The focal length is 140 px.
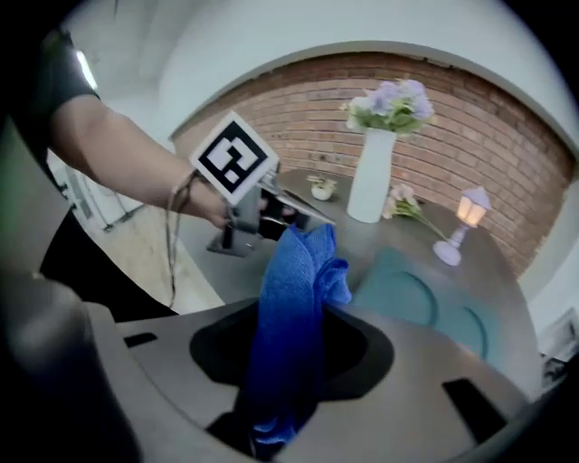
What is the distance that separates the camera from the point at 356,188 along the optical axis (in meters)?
0.334

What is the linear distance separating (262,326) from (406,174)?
80.0cm

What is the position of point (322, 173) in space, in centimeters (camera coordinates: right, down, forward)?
(17.7, -36.2, 77.1)

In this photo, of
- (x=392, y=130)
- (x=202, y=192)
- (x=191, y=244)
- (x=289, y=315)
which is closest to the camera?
(x=289, y=315)

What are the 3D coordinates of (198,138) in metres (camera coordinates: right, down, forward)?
(-1.340, -1.347, 1.482)

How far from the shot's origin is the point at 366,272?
23.1 cm

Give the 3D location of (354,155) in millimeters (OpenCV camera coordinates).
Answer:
(324, -416, 632)

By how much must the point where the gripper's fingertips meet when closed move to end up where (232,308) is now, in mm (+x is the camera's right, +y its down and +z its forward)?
(-28, -10, -37)

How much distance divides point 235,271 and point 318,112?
863mm

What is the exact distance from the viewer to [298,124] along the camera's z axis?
2.323 feet

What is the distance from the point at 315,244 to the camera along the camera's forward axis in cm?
10.2

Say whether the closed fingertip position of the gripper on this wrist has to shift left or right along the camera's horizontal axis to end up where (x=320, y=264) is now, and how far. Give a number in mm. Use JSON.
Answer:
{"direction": "right", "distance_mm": 27}

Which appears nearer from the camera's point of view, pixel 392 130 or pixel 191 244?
pixel 392 130

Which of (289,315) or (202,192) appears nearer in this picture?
(289,315)

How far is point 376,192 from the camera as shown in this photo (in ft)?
0.986

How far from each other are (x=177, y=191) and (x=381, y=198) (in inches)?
16.22

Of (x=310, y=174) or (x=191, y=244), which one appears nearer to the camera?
(x=191, y=244)

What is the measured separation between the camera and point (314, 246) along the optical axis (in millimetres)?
101

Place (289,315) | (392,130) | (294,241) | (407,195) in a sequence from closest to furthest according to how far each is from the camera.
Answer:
(289,315)
(294,241)
(392,130)
(407,195)

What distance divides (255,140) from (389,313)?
279mm

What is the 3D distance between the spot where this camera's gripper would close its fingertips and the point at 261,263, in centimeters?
15.6

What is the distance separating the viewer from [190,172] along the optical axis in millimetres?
144

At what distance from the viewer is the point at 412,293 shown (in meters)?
0.182

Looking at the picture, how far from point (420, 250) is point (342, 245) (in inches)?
7.98

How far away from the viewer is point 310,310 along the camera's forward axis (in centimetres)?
7.6

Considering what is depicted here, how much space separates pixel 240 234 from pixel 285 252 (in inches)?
3.86

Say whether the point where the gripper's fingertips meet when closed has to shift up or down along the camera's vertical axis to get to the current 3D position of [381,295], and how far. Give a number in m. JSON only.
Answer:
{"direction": "down", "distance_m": 0.048}
